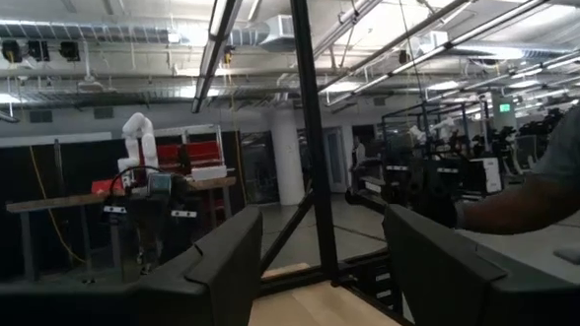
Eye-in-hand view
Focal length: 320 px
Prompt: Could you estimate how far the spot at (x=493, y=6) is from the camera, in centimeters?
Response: About 356.7 cm.

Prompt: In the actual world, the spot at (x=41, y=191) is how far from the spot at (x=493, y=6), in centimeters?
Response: About 549.3 cm.

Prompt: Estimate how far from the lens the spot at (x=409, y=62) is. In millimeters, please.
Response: About 4593 mm.

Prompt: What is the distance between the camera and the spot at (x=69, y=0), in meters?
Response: About 3.052 m.

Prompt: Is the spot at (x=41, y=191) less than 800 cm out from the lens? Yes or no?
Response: Yes.

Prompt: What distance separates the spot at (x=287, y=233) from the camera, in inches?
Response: About 30.7 in.

